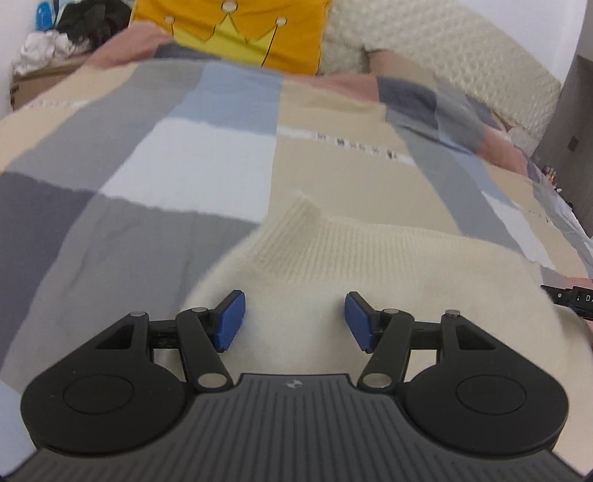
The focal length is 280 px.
**Question:** What depth would a depth sensor at the camera report for point (x=523, y=178)?
**Answer:** 64.5 cm.

**Question:** Between point (x=396, y=341) and point (x=231, y=11), how much farther out is the latter?
**Answer:** 51.1 cm.

**Question:** what is distance of point (x=85, y=225) to the camera
**Answer:** 18.5 cm.

**Question:** Please verify whether the lens is less than 9.8 cm from point (x=350, y=438). Yes or no?
**Answer:** Yes.

**Question:** How far from the camera would you say point (x=91, y=329) is?
**Answer:** 13.2 cm.

**Question:** Can you measure point (x=350, y=438) to point (x=396, y=341)?
**Answer:** 4.3 cm.

**Question:** Less than 2 cm from the camera: is that where point (x=490, y=386) is? Yes or no?
**Answer:** No.

